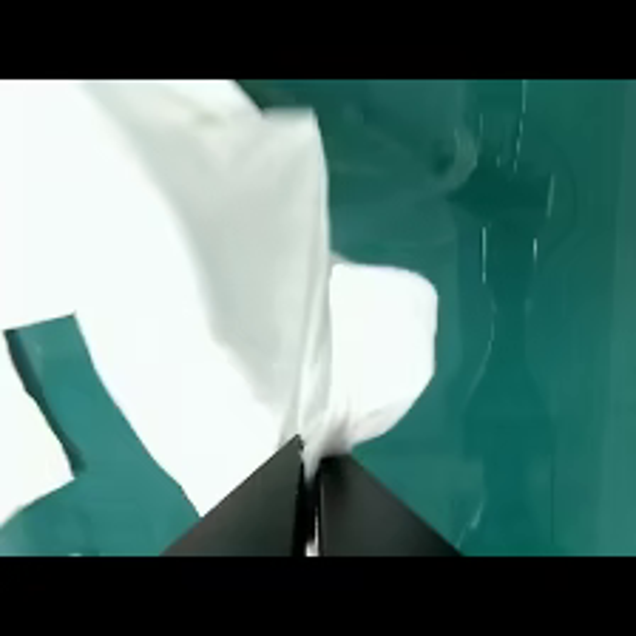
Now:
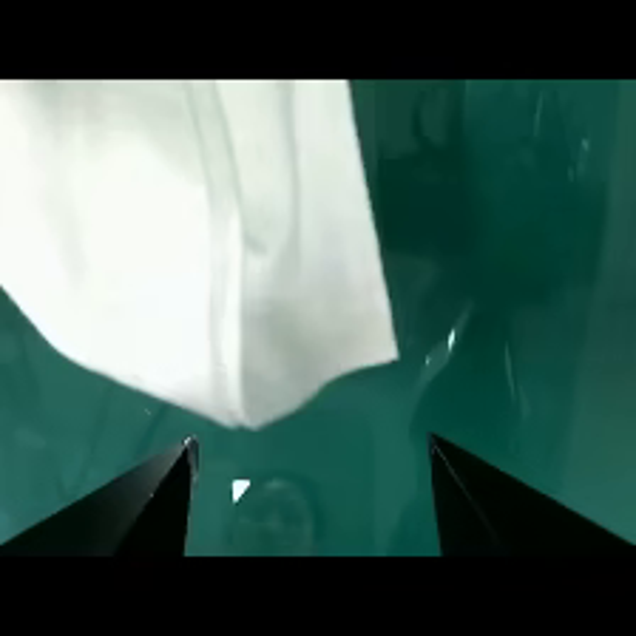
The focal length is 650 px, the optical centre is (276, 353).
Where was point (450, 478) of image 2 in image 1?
on the gripper
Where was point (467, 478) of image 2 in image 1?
on the gripper
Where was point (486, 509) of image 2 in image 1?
on the gripper
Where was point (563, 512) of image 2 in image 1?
on the gripper
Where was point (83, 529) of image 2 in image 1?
on the gripper
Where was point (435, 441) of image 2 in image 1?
on the gripper
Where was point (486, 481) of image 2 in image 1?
on the gripper
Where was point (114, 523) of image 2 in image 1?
on the gripper
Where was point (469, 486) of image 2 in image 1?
on the gripper
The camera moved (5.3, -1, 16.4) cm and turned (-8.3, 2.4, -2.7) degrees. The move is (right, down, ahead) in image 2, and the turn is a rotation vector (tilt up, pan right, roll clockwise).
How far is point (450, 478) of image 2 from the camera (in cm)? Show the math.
Same point in image 1: it moves with the camera, so can't triangulate
Estimated depth ≈ 14.4 cm
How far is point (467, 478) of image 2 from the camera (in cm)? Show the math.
Same point in image 1: it moves with the camera, so can't triangulate
Estimated depth ≈ 13.5 cm
